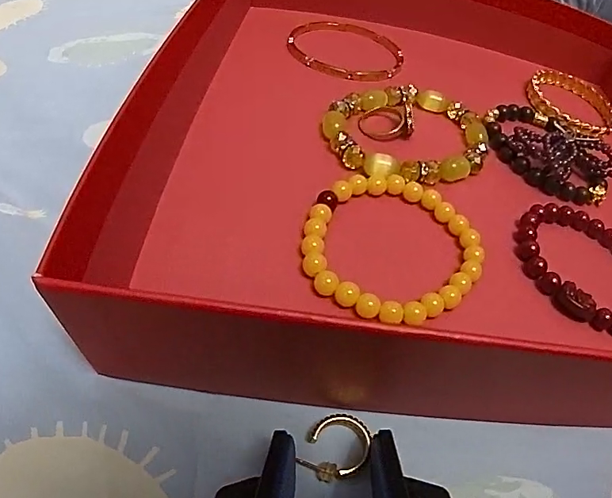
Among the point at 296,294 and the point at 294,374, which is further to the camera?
the point at 296,294

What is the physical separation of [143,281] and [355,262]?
6.9 centimetres

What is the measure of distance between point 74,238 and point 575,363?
0.386 ft

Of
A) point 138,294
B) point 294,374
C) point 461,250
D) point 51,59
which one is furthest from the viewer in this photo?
point 51,59

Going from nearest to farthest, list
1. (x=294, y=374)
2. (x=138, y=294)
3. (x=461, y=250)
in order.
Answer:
(x=138, y=294)
(x=294, y=374)
(x=461, y=250)

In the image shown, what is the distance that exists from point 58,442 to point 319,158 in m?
0.137

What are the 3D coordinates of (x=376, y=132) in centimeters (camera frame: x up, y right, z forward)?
(5.1, 3.0, 20.5)

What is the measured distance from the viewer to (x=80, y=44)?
24.1 centimetres

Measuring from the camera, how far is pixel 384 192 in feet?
0.588

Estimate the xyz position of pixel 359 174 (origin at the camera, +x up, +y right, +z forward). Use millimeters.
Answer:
(29, 20, 187)

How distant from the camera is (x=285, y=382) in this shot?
0.116 metres

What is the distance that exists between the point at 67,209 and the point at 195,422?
65 mm

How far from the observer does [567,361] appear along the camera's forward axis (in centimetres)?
9.3

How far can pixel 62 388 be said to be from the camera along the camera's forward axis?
0.124 metres

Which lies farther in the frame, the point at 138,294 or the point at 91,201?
the point at 91,201

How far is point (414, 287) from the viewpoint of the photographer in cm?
15.6

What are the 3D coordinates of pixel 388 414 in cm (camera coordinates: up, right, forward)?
(-4.6, 2.3, 12.9)

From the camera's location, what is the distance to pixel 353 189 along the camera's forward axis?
0.176m

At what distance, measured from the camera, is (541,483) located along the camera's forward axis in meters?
0.119

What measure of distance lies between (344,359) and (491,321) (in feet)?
0.235

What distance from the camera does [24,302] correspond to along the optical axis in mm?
140

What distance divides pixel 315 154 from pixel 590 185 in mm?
131

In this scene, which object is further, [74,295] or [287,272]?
[287,272]
